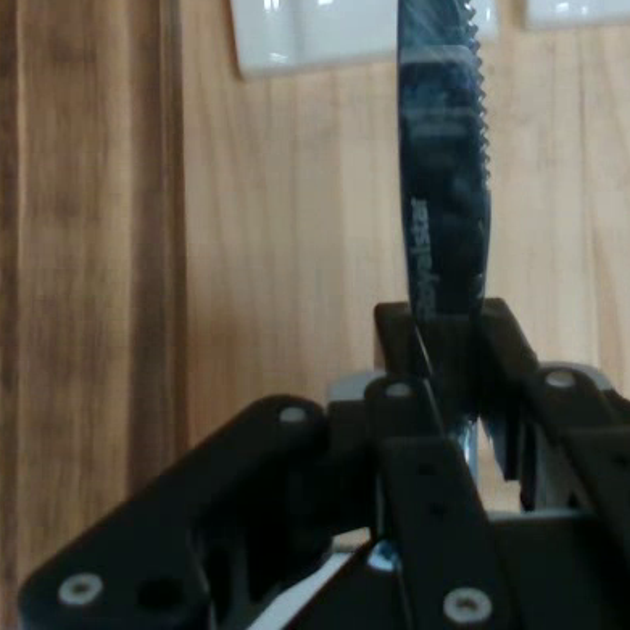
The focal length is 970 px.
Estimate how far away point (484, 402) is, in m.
0.18
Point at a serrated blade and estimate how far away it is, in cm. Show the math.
Position in the image: (443, 178)
Opposite edges: (399, 88), (481, 83)
Apparent size = sqrt((481 - 399)**2 + (88 - 83)**2) = 82 px
Physical size ~ 1.4 cm
Depth = focal length * physical size / apparent size = 970 * 1.4 / 82 = 16.6 cm
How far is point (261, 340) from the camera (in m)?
0.39
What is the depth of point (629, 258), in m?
0.37
